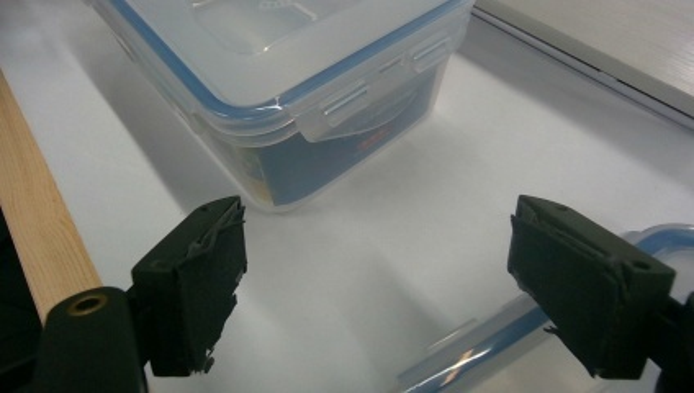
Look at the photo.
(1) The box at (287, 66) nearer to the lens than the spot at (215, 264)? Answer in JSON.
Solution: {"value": false}
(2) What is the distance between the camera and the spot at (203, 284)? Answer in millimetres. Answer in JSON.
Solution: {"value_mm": 71}
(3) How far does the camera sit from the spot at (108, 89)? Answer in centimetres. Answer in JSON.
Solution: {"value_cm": 21.2}
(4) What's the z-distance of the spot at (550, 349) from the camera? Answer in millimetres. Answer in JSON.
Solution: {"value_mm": 131}
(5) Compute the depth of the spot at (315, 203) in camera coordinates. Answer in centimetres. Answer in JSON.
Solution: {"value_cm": 16.7}
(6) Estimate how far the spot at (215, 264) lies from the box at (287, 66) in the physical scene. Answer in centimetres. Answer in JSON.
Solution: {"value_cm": 9.0}
